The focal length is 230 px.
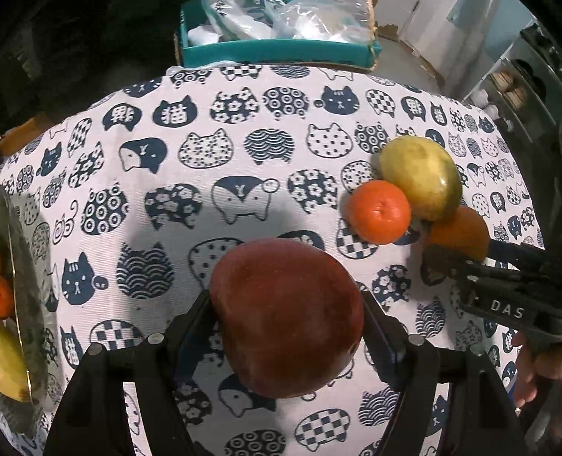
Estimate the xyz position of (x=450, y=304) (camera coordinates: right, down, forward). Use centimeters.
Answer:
(15.8, 7.1, 16.3)

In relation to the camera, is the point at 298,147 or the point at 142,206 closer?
the point at 142,206

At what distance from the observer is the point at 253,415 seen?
0.109m

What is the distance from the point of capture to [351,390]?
0.127m

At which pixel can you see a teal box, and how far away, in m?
[278, 51], 0.271 m

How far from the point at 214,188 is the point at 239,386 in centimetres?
13.2

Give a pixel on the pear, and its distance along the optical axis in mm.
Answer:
(420, 178), 135 mm

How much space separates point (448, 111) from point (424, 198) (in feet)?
0.710

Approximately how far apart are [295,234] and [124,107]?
7.18 inches

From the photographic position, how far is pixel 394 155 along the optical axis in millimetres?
152

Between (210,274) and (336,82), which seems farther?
(336,82)

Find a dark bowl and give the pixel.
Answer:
(28,316)

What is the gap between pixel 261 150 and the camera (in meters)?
0.171

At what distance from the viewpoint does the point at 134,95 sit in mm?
150

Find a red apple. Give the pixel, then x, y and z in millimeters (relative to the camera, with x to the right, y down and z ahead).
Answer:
(286, 316), at (2, 27, 67)

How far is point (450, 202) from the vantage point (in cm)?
13.1

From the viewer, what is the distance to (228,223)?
0.489 ft

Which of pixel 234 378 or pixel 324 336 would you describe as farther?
pixel 234 378

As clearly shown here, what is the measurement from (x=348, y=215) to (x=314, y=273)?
9.1cm

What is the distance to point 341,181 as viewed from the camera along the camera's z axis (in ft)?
0.592

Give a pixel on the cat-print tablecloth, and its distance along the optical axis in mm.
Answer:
[210, 130], 165 mm

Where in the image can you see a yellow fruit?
[2, 361]

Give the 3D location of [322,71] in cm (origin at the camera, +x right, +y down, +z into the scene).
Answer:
(4.1, -15.9, 19.1)
